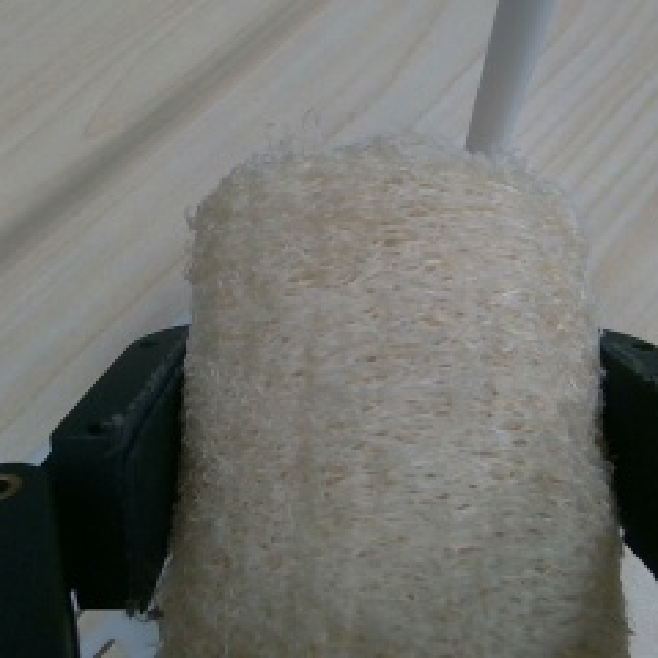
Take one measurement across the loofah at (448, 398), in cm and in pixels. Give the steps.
Physical size ≈ 4.6 cm
Endpoints: (185, 398), (596, 398)
Size in the image = 596 - 185 = 411 px
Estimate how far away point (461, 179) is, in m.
0.06
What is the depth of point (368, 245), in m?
0.06
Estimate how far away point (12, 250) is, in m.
0.16
